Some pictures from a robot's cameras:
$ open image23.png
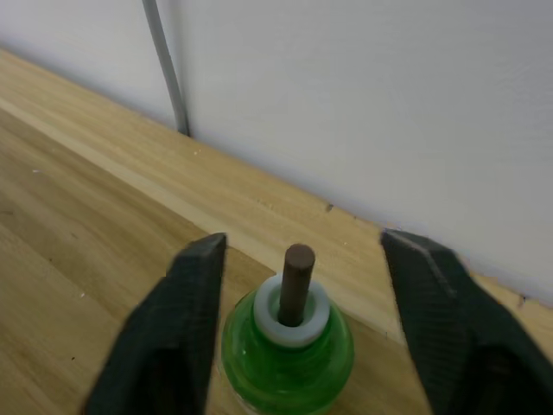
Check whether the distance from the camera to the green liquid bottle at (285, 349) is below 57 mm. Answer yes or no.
no
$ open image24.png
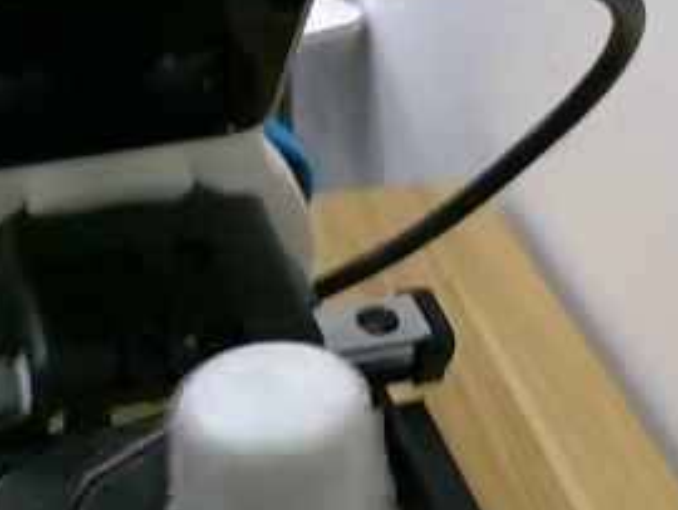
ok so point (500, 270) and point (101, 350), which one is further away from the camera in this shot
Point (500, 270), it's more distant.
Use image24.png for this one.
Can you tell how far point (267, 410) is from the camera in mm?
Close to 70 mm.
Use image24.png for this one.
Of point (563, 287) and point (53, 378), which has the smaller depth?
point (53, 378)
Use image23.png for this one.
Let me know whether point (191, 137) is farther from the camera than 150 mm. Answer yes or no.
yes
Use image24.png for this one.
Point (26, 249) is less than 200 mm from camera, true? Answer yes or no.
yes
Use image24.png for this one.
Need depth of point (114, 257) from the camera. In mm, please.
133 mm.
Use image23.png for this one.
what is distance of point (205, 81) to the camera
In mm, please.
206 mm from the camera.
